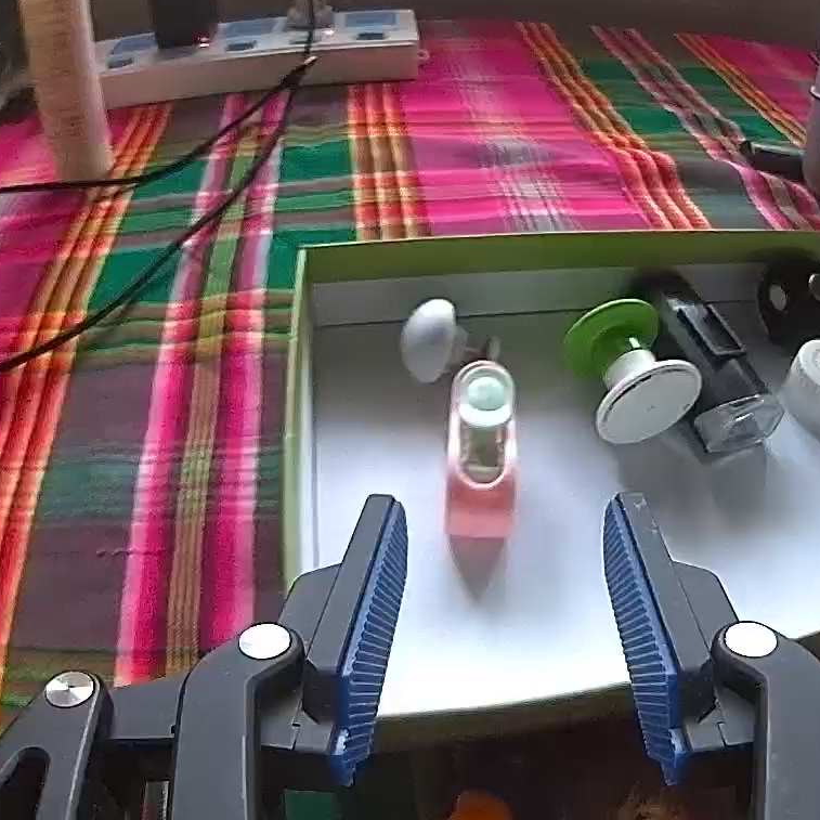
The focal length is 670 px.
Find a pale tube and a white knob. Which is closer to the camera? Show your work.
Pale tube: pixel (61, 41), depth ≈ 24.0 cm
White knob: pixel (431, 339), depth ≈ 20.0 cm
Compare the depths: 20.0 < 24.0
Closer: white knob
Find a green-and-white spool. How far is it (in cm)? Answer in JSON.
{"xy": [629, 366], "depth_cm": 19.0}
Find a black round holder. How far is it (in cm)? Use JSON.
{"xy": [803, 301], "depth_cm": 23.1}
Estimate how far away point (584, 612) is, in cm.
16.3
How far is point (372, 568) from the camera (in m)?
0.097
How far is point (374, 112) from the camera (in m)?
0.351
